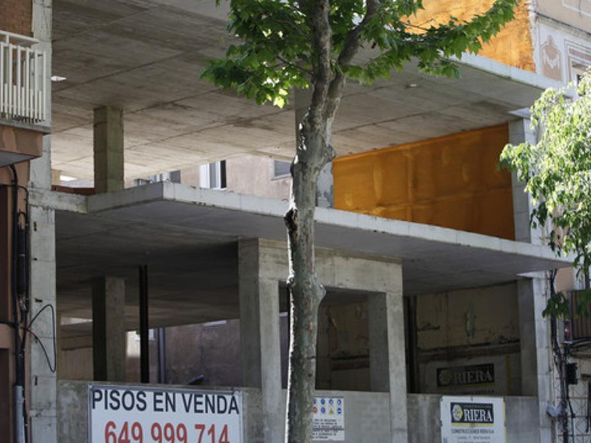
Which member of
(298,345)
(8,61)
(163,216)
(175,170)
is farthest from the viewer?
(175,170)

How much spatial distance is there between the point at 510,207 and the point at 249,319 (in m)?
7.57

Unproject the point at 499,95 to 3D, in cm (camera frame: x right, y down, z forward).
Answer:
(402, -249, 2713)

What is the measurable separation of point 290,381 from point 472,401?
1327cm

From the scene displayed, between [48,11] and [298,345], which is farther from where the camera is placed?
[48,11]

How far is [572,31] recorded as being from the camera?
30.8 meters

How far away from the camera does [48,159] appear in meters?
19.8

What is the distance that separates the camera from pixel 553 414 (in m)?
28.6

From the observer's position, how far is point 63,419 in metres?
19.7

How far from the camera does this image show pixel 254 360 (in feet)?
78.0

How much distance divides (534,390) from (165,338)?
18.9 meters

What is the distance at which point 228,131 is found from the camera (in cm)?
2974

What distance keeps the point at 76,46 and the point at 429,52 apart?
869 centimetres

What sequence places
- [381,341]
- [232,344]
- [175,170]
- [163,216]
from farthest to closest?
[232,344] → [175,170] → [381,341] → [163,216]

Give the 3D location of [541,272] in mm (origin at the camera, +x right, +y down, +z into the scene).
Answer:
(5232, 1076, 29260)

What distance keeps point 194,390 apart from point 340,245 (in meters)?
4.87

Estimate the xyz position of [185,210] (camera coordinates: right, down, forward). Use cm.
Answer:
(-169, -17, 2105)

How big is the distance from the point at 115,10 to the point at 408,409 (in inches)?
393

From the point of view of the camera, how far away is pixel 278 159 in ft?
108

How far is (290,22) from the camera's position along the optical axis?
15.6 m

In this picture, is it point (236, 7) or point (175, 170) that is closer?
point (236, 7)

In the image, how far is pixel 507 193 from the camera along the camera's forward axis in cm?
2896
